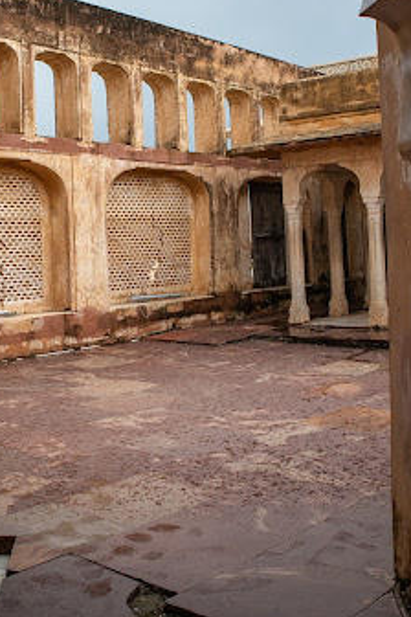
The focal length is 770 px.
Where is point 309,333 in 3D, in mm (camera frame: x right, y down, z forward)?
(1716, 395, 13057)

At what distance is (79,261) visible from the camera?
12.8 meters

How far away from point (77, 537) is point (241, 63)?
1416 cm

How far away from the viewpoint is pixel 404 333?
3.38 metres

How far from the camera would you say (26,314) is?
40.1 feet

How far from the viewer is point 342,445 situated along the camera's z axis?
20.6 feet

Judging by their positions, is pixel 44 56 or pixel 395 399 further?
pixel 44 56

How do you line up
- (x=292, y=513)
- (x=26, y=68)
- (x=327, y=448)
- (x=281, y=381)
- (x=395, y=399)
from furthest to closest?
(x=26, y=68) → (x=281, y=381) → (x=327, y=448) → (x=292, y=513) → (x=395, y=399)

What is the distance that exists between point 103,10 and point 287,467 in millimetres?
10026

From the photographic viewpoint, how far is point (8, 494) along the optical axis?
506cm

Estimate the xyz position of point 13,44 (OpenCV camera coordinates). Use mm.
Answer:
(-2975, -4089, 11430)

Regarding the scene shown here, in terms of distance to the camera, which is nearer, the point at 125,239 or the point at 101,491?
the point at 101,491

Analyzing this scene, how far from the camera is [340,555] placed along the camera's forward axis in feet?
13.0

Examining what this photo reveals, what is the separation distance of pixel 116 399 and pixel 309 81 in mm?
8239

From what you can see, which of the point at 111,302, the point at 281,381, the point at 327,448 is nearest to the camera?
the point at 327,448

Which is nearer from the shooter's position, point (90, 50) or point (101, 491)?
point (101, 491)

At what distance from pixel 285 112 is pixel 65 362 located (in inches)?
254

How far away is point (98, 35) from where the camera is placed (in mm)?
12982

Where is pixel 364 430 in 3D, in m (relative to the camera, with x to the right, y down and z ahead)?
(1.34, 1.03, 6.78)

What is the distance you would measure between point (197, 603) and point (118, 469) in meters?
2.31

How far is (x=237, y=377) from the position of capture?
9.66 m

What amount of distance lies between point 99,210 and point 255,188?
564 cm

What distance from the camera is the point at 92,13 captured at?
12820 mm
